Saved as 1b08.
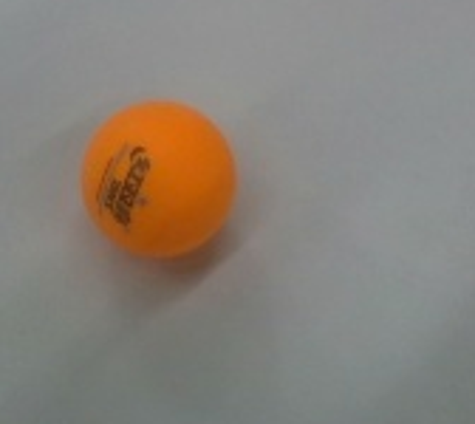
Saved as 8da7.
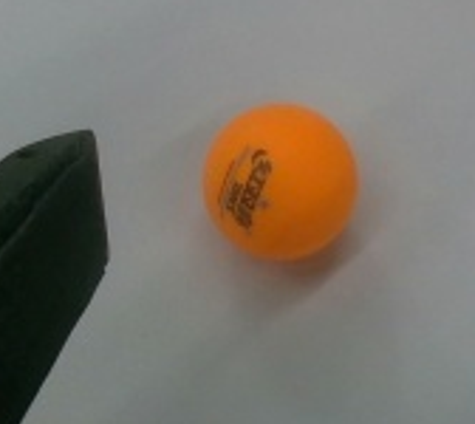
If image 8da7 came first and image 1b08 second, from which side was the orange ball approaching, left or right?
right
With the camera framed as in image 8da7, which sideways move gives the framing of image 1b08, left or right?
right
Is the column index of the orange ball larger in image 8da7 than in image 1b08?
yes
